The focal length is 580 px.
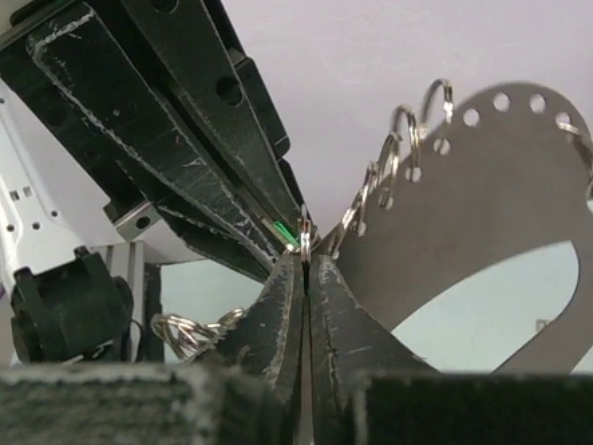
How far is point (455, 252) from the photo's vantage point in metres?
0.156

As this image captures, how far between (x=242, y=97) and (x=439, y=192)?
6.8cm

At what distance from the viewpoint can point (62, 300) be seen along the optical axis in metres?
0.443

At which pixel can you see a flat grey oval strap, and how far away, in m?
(487, 192), 0.155 m

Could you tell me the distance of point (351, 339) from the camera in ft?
0.293

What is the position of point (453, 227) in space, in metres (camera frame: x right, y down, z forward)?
(0.042, 0.001, 0.155)

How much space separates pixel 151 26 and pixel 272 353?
0.115 meters

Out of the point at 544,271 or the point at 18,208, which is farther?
the point at 544,271

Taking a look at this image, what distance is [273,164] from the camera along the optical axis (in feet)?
0.592

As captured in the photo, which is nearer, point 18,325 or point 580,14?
point 18,325

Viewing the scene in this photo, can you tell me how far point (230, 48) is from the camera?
0.213 m

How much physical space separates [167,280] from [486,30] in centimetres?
54.1

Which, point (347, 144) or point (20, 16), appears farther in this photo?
point (347, 144)

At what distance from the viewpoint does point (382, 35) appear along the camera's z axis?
0.750 metres

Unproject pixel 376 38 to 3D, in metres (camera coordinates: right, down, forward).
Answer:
(0.106, -0.243, 0.749)

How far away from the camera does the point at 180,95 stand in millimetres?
174

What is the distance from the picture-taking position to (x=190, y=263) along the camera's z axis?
2.480 ft

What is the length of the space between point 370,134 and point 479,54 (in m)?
0.189
